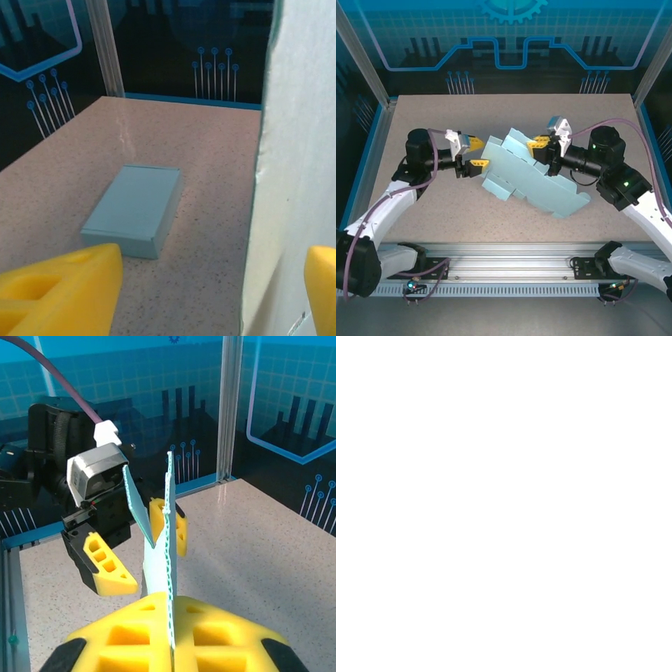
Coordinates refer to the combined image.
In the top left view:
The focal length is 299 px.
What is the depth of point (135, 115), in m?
0.76
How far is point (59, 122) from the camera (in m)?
0.72
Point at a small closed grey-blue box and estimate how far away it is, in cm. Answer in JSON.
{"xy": [134, 210], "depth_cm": 42.7}
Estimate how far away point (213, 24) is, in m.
0.73
